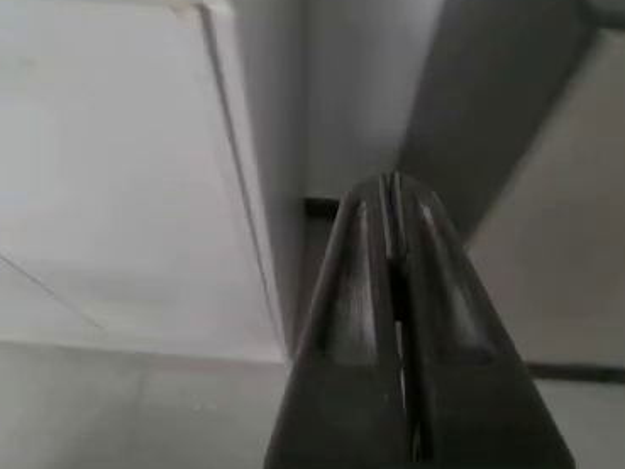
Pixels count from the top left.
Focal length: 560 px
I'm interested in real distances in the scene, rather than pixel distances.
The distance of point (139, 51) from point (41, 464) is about 0.951 m.
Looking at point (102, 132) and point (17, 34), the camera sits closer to point (17, 34).
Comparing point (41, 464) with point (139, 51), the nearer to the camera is point (139, 51).
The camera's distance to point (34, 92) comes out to 0.347 m.
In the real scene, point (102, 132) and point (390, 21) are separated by 0.456 m, point to point.
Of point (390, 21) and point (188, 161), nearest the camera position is point (188, 161).
